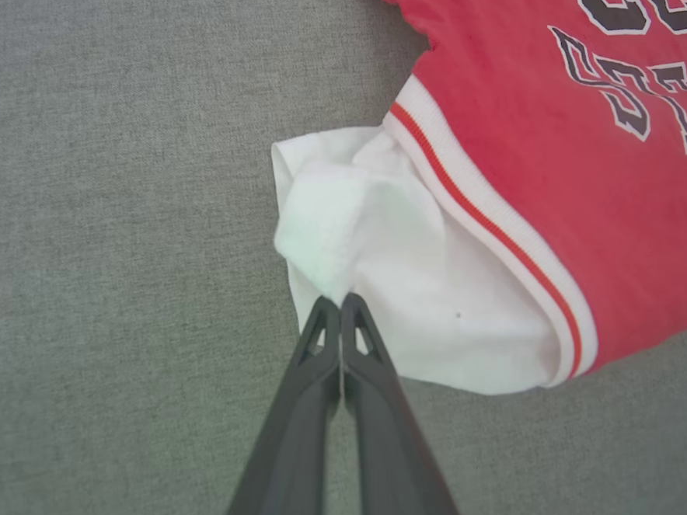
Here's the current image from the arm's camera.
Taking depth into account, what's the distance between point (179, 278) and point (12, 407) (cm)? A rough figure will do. Roughly 7 cm.
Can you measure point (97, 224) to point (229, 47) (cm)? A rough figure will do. Close to 9 cm.
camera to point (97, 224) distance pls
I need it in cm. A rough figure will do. Roughly 14 cm from the viewpoint.
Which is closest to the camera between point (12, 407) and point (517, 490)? That would be point (12, 407).
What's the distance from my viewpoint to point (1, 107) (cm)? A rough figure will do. About 15 cm from the camera.
